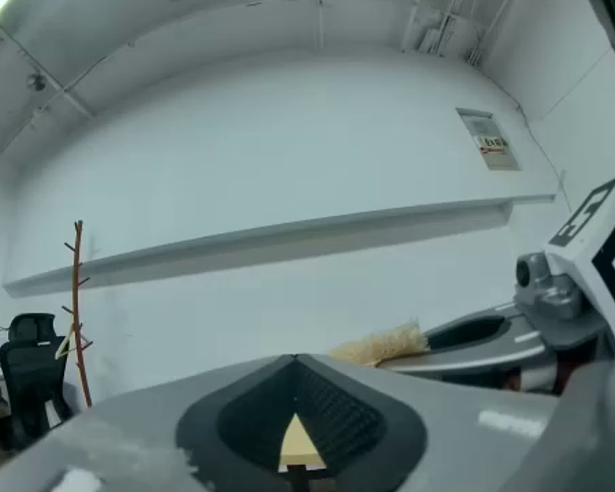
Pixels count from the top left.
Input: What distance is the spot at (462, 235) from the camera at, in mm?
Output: That's 1076 millimeters.
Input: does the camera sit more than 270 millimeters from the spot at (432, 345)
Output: nope
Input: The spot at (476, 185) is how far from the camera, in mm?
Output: That's 1011 millimeters.
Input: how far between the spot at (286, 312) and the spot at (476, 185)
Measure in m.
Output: Looks like 1.284 meters.
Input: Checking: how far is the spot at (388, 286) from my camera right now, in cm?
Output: The camera is 101.3 centimeters from the spot at (388, 286).
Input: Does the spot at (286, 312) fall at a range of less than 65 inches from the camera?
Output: yep
